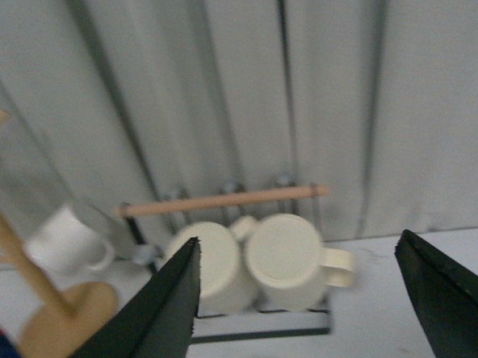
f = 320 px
What is the depth gap between the gripper fingertips and the cup seen at column 289, row 263, along the approach direction only? [m] -> 0.138
In the image from the wrist camera, what shift lines the gripper up on the cup seen at column 289, row 263? [m] Count right and up as positive. -> 0.020, -0.156
Is the small white mug seen at column 228, row 289 less than 0.1 m away from the gripper tips or not? Reply YES or NO. -> NO.
